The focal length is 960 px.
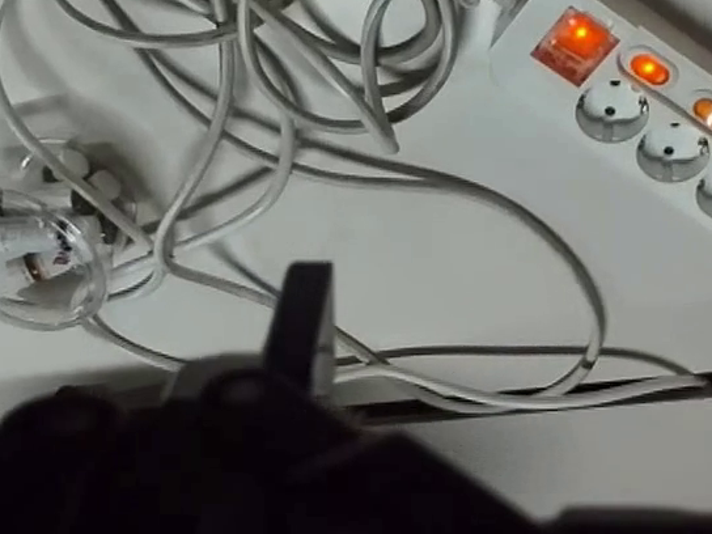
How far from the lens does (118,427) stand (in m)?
0.112

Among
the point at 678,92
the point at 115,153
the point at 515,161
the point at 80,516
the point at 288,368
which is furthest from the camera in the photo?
the point at 115,153

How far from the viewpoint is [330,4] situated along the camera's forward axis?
0.544 meters

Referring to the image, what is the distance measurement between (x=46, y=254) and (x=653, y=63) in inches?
16.05

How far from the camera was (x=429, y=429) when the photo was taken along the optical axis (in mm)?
763

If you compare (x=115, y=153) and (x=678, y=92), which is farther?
(x=115, y=153)

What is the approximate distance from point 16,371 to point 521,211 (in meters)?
0.460

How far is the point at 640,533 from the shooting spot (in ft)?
0.318

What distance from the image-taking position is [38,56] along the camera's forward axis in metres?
0.615

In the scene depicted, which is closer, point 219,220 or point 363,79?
point 363,79

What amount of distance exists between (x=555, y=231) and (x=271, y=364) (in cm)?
50.4

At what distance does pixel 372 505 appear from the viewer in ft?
0.295

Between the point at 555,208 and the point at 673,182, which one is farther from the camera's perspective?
the point at 555,208

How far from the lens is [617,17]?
47.0 cm

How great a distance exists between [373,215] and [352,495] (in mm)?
548

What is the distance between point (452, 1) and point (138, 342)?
39.5 cm

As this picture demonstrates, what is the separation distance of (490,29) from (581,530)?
1.528ft

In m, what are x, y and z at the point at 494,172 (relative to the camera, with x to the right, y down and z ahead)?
(0.087, -0.059, 0.593)

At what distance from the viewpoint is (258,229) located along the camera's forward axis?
66.6 cm

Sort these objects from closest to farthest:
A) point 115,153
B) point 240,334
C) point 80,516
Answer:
point 80,516
point 115,153
point 240,334

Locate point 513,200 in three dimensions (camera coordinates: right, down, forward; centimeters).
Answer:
(10.1, -4.2, 60.4)

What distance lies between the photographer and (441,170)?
1.974 ft

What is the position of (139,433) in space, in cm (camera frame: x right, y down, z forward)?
(-2.5, 1.9, 11.7)
